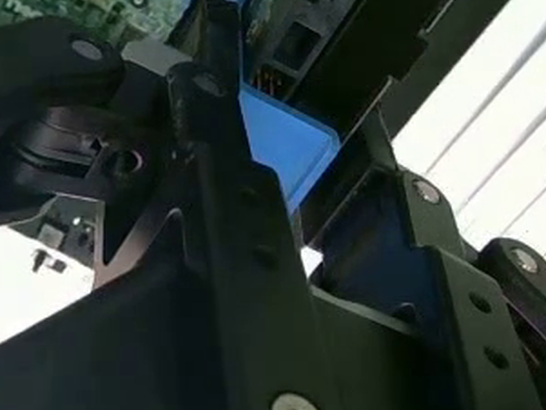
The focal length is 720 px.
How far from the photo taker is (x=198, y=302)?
0.08 m

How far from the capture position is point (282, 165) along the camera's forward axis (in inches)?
4.77

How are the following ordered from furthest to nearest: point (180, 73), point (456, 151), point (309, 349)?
1. point (456, 151)
2. point (180, 73)
3. point (309, 349)

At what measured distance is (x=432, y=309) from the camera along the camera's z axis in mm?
95

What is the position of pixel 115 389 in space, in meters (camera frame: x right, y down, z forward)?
(-0.015, 0.017, 0.069)

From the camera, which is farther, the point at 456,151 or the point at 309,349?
the point at 456,151

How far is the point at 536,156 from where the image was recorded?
1.706ft

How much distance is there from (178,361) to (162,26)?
402mm

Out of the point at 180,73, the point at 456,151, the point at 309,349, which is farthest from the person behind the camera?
the point at 456,151

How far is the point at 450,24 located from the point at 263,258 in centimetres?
22.7

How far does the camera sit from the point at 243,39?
14.1cm

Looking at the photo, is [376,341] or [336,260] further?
[336,260]

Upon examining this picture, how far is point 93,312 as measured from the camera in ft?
0.24

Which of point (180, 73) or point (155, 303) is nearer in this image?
point (155, 303)

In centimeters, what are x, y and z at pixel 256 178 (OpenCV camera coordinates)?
(-0.2, -0.3, 9.3)

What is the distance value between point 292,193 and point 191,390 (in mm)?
59

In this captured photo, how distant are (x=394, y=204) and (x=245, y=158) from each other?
0.108 feet

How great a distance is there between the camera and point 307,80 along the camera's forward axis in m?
0.13

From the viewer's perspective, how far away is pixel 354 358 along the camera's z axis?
0.281ft

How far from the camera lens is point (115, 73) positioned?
107 mm

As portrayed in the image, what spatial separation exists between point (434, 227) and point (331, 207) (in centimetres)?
2.2

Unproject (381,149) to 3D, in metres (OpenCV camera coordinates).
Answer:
(0.020, -0.010, 0.131)

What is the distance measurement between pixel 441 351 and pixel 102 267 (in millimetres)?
50
